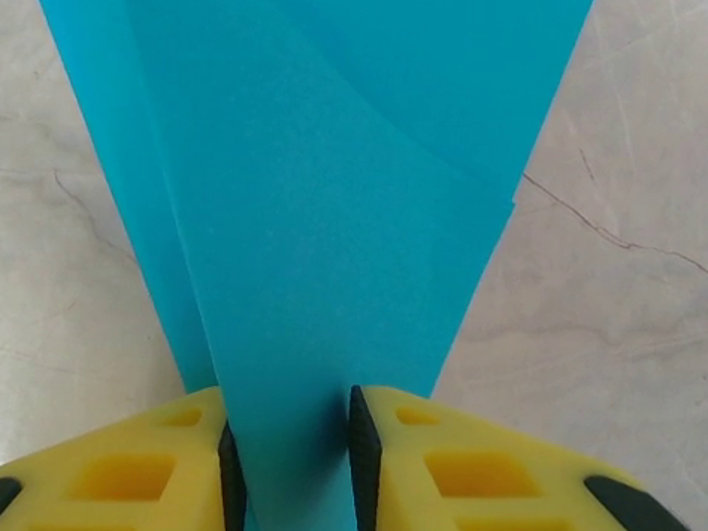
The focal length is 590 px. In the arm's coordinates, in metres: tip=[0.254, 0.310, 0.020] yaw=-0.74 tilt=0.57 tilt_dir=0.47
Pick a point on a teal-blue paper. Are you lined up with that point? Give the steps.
Teal-blue paper: pixel (315, 32)
Going straight down, the gripper lands at: (299, 416)
Error right in the image ≈ 0.003 m
Error up in the image ≈ 0.061 m
Image right, in the arm's axes = (cos(yaw), sin(yaw)) = (cos(-0.74), sin(-0.74)) = (0.738, -0.674)
Image up, in the arm's axes = (-sin(yaw), cos(yaw)) = (0.674, 0.738)
Move = error right * image right + error up * image up = 0.003 * (0.738, -0.674) + 0.061 * (0.674, 0.738) = (0.043, 0.043) m
Target = tip + move = (0.254, 0.310) + (0.043, 0.043) = (0.297, 0.353) m
Distance to move = sqrt(0.043^2 + 0.043^2) = 0.061 m
Lined up (within 0.02 m)? 0.061 >= 0.02, so no
